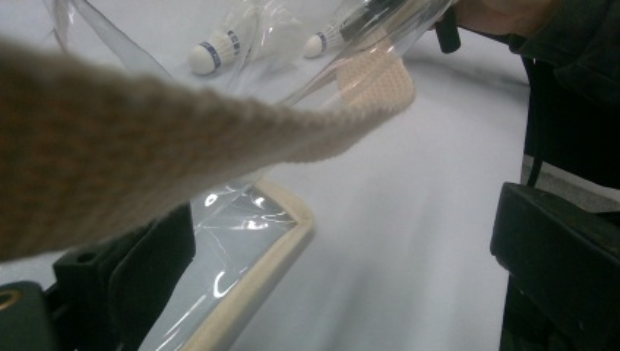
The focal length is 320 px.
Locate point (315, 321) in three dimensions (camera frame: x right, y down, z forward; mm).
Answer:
(2, 67, 147)

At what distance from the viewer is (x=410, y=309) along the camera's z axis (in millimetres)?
159

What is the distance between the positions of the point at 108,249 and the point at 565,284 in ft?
0.31

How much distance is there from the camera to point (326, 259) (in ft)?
0.56

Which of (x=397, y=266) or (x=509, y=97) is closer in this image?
(x=397, y=266)

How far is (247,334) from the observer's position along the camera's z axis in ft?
0.45

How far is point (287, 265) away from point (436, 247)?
0.302 ft

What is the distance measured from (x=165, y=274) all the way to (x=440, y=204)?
0.19 metres

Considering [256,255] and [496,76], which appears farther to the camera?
[496,76]

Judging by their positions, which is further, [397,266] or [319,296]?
[397,266]

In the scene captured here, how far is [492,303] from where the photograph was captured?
16.9cm

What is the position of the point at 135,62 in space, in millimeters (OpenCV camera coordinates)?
(-155, -101, 279)

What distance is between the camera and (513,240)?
0.263 ft

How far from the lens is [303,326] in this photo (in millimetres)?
143

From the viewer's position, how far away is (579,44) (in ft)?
1.05

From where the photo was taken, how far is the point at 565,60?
1.101 ft

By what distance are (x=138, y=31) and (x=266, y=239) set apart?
0.956ft

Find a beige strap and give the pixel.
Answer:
[145,154]
